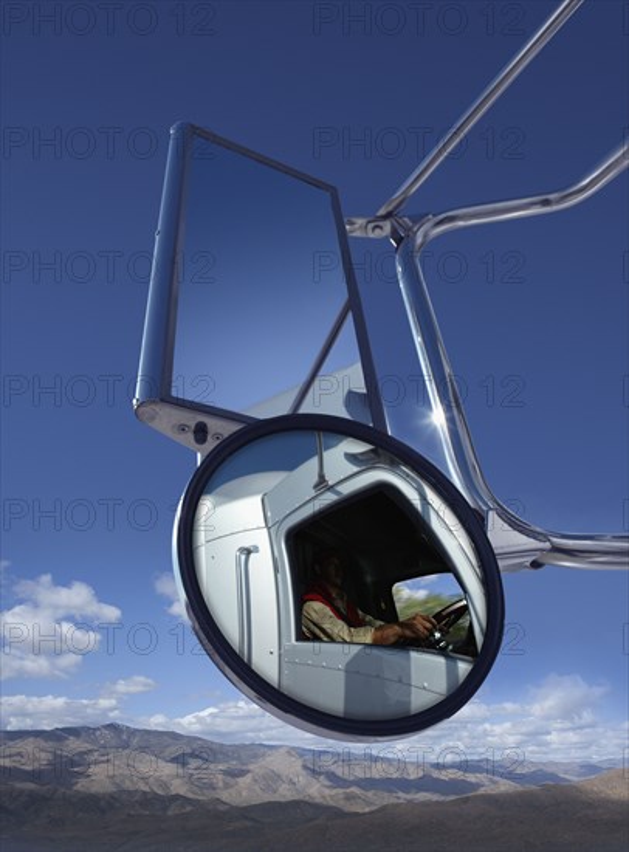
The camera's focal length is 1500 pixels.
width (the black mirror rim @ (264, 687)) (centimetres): 20.5
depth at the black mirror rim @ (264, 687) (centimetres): 84.0
